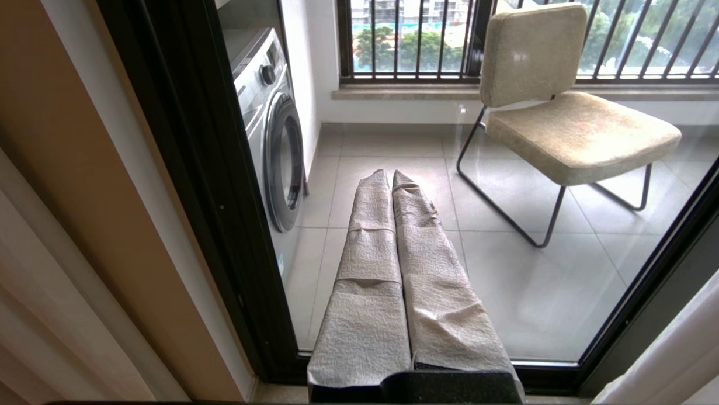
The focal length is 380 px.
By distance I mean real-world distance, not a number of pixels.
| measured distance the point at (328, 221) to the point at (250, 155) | 40 inches |
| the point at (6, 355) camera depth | 26 inches |
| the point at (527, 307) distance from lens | 52 inches |
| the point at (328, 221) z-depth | 68 inches |
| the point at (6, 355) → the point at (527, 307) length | 55 inches |
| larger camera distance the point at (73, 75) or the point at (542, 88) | the point at (542, 88) |
